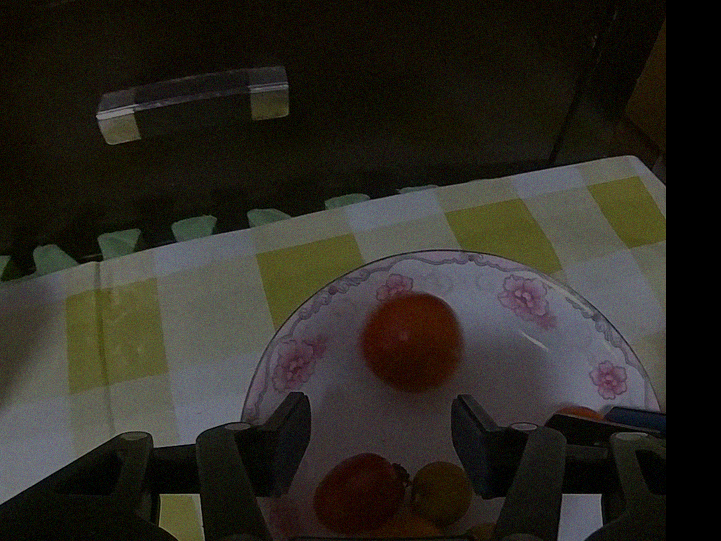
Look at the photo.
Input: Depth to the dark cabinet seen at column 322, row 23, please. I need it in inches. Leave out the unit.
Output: 7.9
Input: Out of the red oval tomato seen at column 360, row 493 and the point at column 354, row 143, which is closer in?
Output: red oval tomato seen at column 360, row 493
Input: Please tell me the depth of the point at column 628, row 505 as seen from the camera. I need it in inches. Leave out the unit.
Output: 2.3
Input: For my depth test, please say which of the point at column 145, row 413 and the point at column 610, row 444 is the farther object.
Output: point at column 145, row 413
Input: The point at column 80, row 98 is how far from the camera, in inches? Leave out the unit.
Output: 7.8
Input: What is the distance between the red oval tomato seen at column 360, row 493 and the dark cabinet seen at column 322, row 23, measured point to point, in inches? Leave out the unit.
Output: 7.8
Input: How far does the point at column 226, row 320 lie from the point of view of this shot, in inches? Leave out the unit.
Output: 9.3
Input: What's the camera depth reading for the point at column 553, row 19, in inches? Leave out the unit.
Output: 8.4
